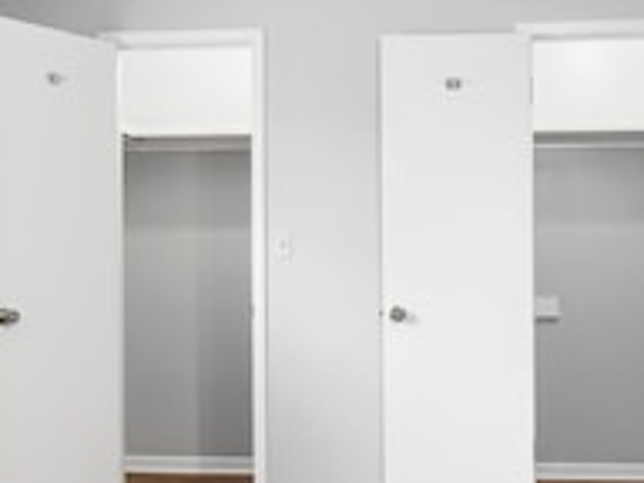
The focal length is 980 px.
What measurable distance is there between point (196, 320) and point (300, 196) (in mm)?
1508

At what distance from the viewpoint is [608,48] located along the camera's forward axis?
4.86m

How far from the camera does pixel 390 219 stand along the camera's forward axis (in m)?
4.17

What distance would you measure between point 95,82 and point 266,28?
2.46 ft

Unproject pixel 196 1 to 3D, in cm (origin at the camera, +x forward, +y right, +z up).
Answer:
(441, -52, 104)

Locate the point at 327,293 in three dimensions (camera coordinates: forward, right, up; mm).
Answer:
(4250, 41, -228)

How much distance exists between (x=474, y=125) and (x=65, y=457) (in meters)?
2.18

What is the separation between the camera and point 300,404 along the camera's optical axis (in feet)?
13.9

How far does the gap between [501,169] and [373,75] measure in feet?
2.24

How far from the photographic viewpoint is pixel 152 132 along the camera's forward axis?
538 cm

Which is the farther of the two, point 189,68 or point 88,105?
point 189,68

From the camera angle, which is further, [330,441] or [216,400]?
[216,400]

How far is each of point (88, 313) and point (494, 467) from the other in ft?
5.99

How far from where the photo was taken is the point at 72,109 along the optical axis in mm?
4213

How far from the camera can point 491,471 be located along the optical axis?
4048 mm

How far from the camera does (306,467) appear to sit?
4221 millimetres

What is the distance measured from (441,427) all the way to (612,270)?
151 centimetres

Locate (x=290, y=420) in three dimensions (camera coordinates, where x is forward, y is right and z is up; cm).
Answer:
(426, -12, -78)

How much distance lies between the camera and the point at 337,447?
4.21m

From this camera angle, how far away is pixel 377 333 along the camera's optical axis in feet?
13.7
